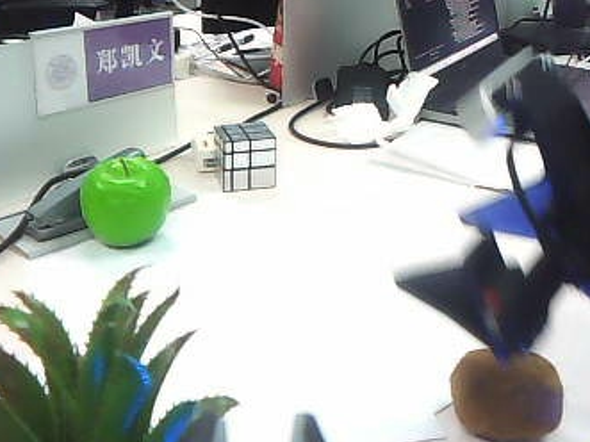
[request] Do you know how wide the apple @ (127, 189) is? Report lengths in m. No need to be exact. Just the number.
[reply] 0.08
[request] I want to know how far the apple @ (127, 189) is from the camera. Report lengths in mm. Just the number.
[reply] 711
